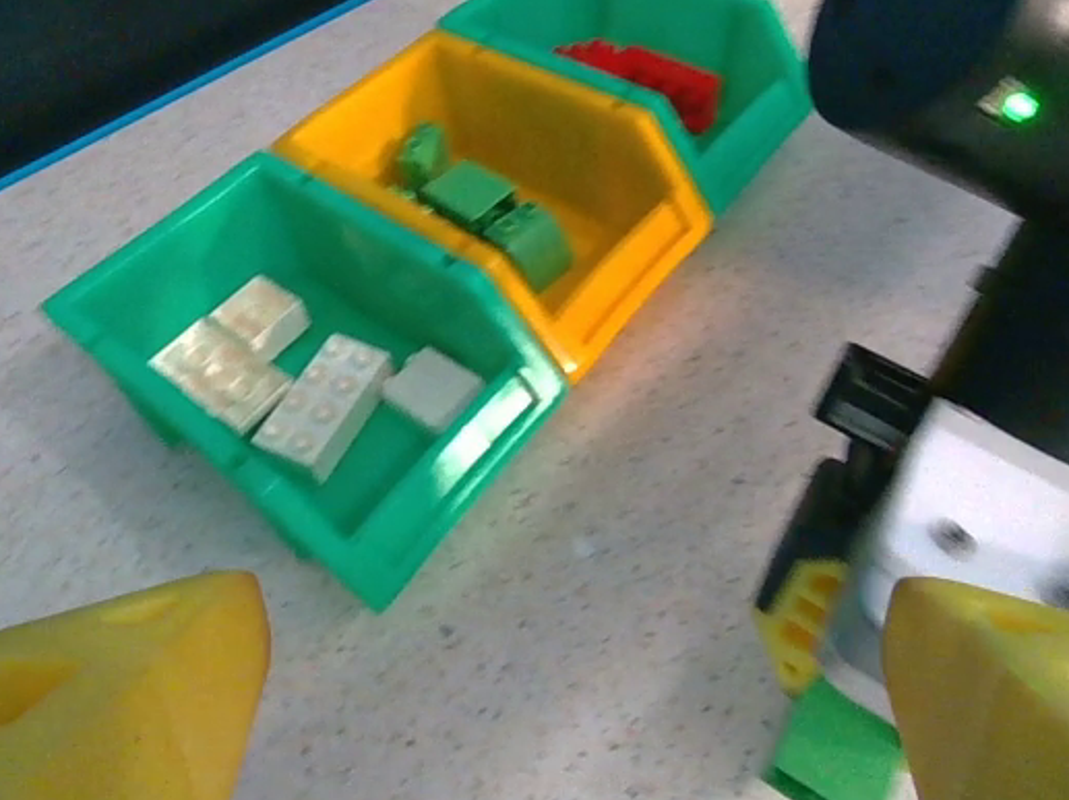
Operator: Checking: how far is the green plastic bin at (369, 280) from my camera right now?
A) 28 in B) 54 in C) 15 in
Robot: C)
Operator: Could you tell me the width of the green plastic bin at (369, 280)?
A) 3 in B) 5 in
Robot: B)
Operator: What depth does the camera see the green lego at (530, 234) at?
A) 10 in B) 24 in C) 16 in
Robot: C)
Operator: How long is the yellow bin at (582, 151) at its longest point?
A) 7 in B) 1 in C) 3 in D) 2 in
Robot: A)
